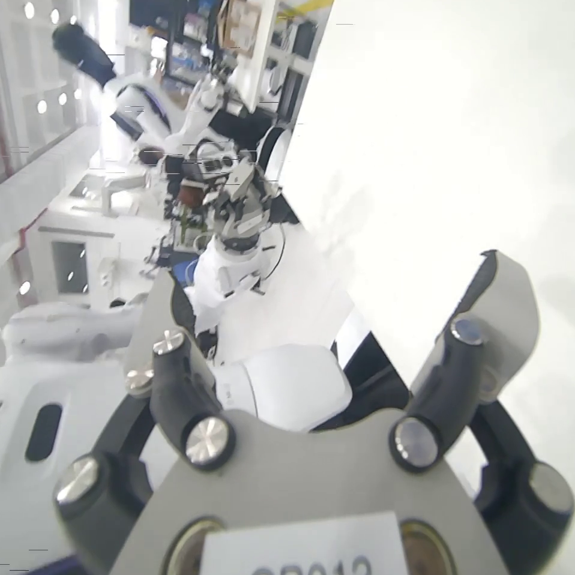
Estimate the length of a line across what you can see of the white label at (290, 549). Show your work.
Actual size ≈ 3.2 cm
Opposite edges: (203, 549), (403, 549)
Size in the image = 403 - 203 = 200 px
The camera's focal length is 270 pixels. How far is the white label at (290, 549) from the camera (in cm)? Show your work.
Distance = focal length · actual size / size in the image = 270 · 3.2 / 200 = 4.3 cm
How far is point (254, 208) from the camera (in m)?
0.362
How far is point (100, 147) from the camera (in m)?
5.185
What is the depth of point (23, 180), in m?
4.385
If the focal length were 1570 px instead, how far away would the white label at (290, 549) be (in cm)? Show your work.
Distance = focal length · actual size / size in the image = 1570 · 3.2 / 200 = 25.1 cm
